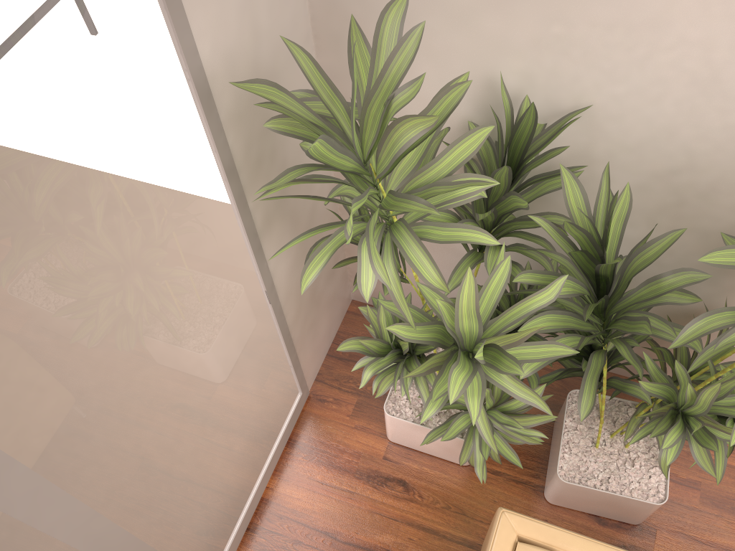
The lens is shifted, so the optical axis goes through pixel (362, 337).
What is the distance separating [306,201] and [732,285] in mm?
1618

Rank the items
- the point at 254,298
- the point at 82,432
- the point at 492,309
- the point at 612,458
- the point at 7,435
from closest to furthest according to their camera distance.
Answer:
the point at 7,435, the point at 82,432, the point at 492,309, the point at 254,298, the point at 612,458

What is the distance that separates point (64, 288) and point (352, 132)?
697 mm

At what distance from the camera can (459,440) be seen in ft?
8.74

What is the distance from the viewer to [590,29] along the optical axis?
174cm

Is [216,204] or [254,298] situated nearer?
[216,204]

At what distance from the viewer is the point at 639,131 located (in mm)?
1949

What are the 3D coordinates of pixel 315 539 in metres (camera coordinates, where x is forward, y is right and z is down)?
(2.78, -0.21, 0.89)

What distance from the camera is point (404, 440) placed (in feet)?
9.54

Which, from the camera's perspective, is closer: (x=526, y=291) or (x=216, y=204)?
(x=216, y=204)

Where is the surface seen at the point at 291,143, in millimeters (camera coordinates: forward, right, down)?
(2172, -246, -665)

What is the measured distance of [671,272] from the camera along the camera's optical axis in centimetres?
177

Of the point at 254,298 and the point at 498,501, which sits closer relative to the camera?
the point at 254,298

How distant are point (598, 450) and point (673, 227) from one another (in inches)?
37.5

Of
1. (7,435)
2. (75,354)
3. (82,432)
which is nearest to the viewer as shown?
(7,435)

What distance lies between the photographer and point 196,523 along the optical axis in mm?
2295

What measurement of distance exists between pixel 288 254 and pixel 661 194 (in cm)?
133

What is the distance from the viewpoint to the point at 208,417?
84.5 inches

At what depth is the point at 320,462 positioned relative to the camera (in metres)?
2.96

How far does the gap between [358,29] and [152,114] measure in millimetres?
510

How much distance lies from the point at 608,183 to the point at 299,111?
88cm

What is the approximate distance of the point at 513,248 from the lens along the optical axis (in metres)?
2.27

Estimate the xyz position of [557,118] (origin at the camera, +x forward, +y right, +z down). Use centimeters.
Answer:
(202, 62, -70)
